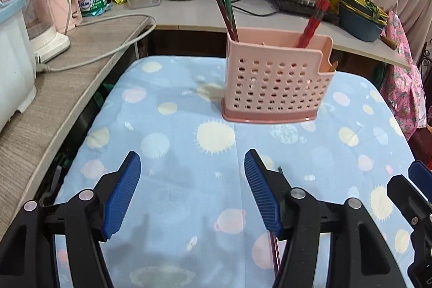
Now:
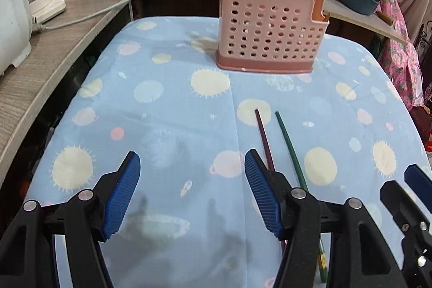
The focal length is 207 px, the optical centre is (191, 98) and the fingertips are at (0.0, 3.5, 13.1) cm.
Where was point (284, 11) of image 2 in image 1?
[291, 67]
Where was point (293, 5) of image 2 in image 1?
[300, 60]
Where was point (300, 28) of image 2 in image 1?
[306, 80]
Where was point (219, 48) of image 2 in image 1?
[225, 99]
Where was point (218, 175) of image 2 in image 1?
[221, 231]
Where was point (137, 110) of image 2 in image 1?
[144, 166]
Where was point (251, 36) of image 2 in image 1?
[257, 91]
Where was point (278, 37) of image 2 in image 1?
[284, 91]
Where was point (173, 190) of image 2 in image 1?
[180, 244]
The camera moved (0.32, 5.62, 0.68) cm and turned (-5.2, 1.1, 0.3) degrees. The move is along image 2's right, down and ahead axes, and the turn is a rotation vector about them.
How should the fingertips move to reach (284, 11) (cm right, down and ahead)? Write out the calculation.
Same point in image 1: (291, 67)
Lens distortion: too large to triangulate
Depth by eye ≈ 26.0 cm
Right of the camera ≈ 13.5 cm
Down from the camera ≈ -12.6 cm
From the fingertips = (right, down, depth) − fingertips = (13.5, -12.6, 26.0) − (0.0, 3.5, 13.1) = (13.5, -16.1, 12.9) cm
Between the fingers? no
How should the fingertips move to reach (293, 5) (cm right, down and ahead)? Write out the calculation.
Same point in image 1: (300, 60)
Lens distortion: too large to triangulate
Depth by eye ≈ 25.0 cm
Right of the camera ≈ 14.7 cm
Down from the camera ≈ -13.4 cm
From the fingertips = (right, down, depth) − fingertips = (14.7, -13.4, 25.0) − (0.0, 3.5, 13.1) = (14.7, -16.9, 11.9) cm
Between the fingers? no
